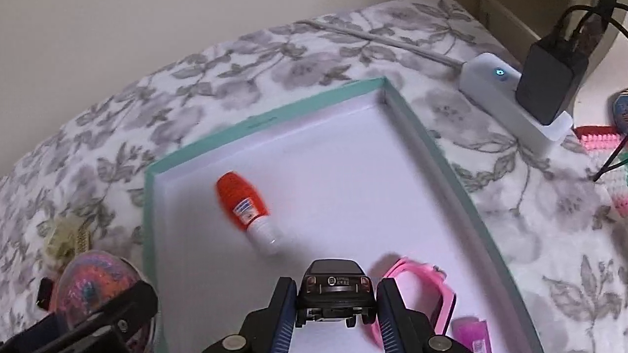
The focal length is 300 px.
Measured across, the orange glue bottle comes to 26 millimetres.
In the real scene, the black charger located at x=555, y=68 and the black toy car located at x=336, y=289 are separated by 212 millimetres, point to point.
